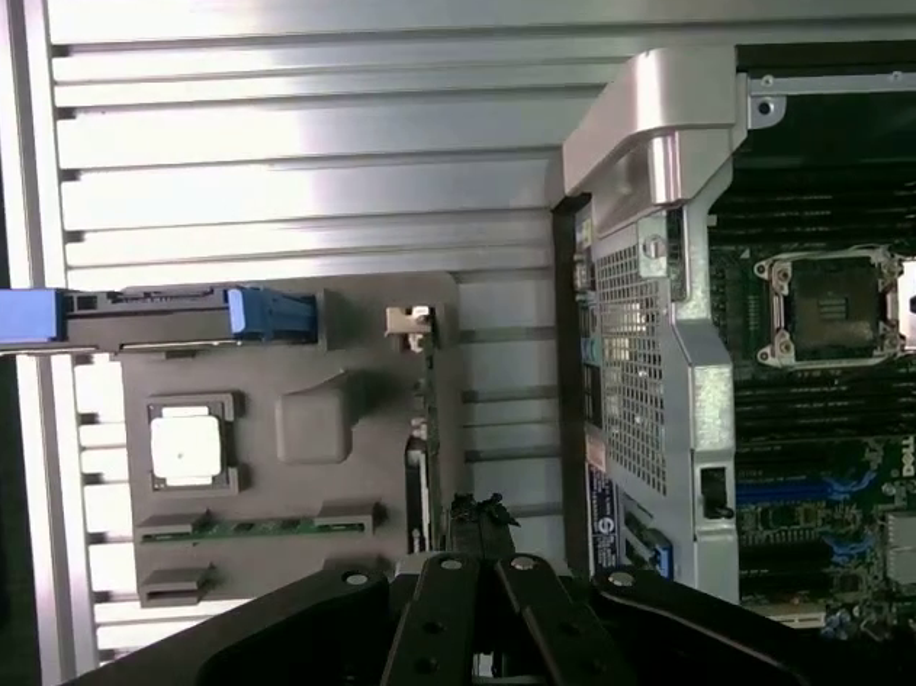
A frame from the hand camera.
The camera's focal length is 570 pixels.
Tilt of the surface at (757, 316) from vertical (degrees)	89
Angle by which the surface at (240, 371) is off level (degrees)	2
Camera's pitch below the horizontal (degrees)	88
